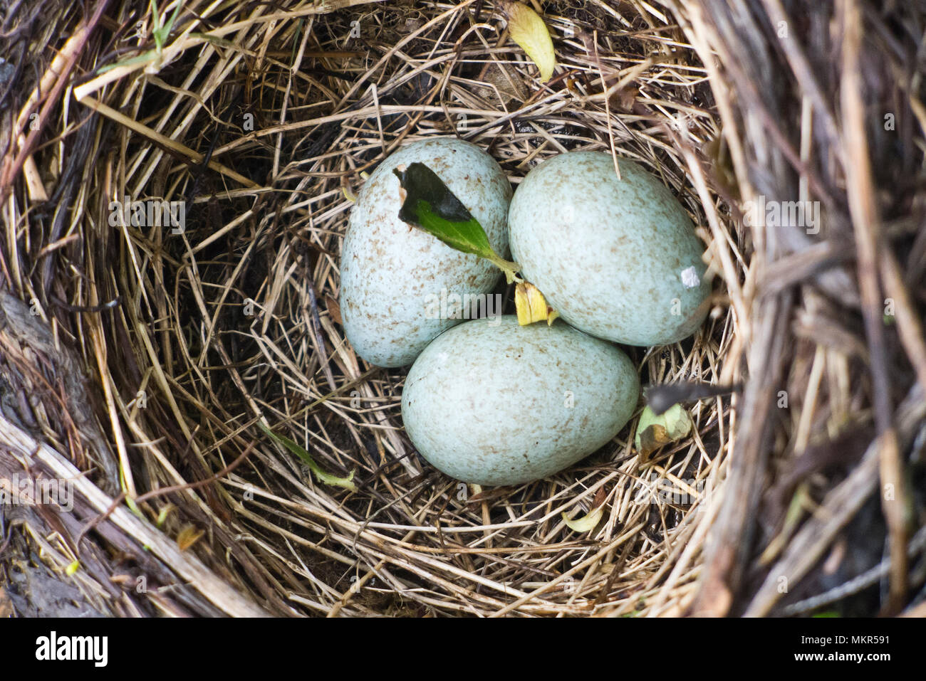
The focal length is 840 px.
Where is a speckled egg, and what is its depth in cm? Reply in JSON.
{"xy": [515, 399], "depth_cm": 10.0}
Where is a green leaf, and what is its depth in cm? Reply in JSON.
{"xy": [444, 215], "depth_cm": 10.4}
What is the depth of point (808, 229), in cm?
7.7
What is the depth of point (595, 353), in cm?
10.5
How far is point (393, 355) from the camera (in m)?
0.112
